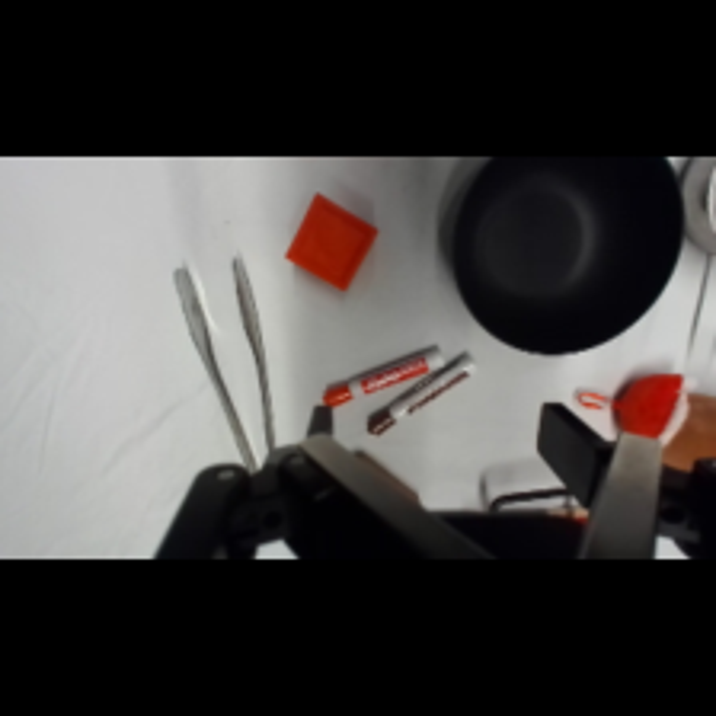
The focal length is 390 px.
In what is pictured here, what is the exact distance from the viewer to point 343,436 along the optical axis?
1.331 ft

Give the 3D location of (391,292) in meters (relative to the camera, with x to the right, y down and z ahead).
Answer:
(0.031, -0.067, 0.367)

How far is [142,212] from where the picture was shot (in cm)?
34.6

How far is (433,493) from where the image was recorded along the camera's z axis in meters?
0.426

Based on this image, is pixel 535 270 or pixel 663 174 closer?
pixel 663 174

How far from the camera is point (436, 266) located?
0.361m

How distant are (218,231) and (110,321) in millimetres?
139

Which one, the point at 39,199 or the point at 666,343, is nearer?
the point at 39,199

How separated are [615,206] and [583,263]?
51mm

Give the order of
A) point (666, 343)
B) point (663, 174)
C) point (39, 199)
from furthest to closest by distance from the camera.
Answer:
point (666, 343), point (39, 199), point (663, 174)

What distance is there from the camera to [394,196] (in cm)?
34.5

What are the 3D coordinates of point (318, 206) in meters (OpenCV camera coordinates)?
(-0.032, -0.122, 0.300)

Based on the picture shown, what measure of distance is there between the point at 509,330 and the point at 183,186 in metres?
0.312

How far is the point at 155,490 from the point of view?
42.2cm

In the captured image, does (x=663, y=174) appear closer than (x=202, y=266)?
Yes

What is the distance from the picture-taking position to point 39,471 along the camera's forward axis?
41.5 centimetres

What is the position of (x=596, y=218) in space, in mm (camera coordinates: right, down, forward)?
(210, -128, 344)

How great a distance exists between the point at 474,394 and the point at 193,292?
294 millimetres

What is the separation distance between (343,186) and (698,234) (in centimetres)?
30.9

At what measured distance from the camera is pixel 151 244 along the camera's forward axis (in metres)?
0.353

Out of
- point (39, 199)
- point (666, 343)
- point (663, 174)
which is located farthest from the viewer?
point (666, 343)

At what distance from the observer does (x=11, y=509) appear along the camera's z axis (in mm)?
427

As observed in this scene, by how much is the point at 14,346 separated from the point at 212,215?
238mm
